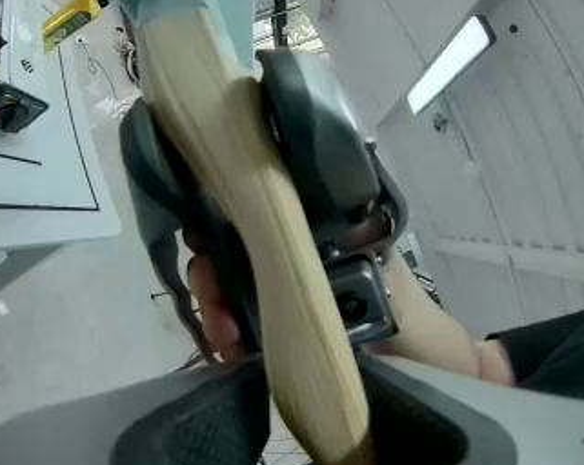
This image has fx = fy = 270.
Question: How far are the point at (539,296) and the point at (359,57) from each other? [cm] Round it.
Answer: I'd say 317 cm.

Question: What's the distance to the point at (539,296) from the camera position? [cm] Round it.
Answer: It's roughly 185 cm from the lens.

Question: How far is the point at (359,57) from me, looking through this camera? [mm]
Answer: Its depth is about 2860 mm.

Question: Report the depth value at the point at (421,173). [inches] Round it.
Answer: The camera is 110 in from the point at (421,173).

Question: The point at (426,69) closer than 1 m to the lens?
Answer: No

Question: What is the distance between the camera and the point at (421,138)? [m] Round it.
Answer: Maybe 2.54 m.

